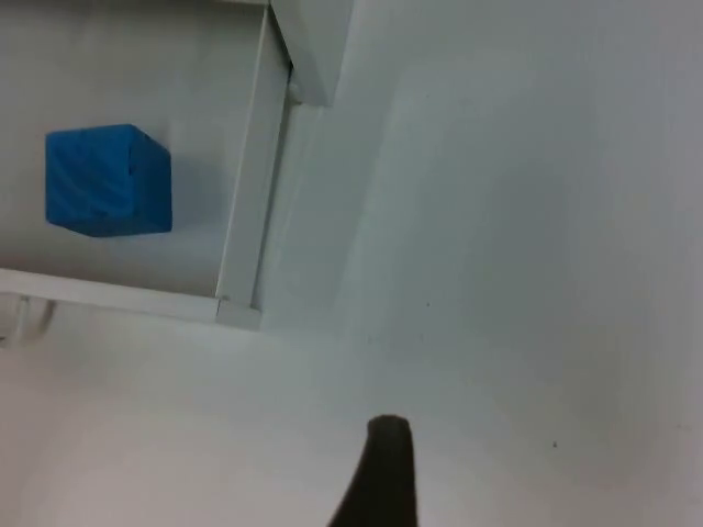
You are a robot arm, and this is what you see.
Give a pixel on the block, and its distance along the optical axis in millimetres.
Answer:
(x=108, y=181), 362 mm
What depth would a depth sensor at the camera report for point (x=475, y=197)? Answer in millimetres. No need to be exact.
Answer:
399 mm
